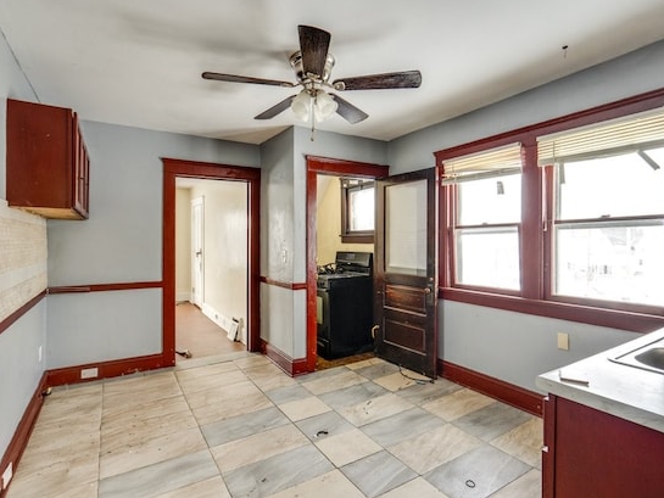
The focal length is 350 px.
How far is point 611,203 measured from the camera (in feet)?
7.88

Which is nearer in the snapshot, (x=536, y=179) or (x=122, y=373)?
(x=536, y=179)

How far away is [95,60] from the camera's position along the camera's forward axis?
2197 millimetres

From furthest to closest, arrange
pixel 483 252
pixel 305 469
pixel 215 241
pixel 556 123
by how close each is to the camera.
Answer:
pixel 215 241, pixel 483 252, pixel 556 123, pixel 305 469

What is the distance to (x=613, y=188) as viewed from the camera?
239 centimetres

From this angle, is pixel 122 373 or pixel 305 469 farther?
pixel 122 373

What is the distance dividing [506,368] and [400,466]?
4.42 ft

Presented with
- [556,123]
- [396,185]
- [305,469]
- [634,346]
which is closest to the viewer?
[634,346]

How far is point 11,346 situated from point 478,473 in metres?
2.81

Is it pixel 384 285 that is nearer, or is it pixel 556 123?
pixel 556 123

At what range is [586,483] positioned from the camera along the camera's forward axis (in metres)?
1.10

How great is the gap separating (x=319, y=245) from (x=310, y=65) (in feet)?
12.6

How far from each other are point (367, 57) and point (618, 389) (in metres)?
2.07

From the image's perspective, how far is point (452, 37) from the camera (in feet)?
6.56

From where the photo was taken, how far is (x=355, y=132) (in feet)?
12.3

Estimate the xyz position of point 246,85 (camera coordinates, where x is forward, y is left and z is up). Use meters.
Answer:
(2.53, 0.62, 1.18)

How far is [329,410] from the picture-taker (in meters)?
2.76

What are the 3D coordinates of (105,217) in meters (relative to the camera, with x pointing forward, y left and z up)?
(3.35, 2.18, 0.31)

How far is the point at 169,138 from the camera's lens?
3642 mm

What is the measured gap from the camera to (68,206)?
2112 mm

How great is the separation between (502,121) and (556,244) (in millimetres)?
1078

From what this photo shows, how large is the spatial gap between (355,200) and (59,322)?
3625 mm

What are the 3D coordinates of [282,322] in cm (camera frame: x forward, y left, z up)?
(369, 53, -76)
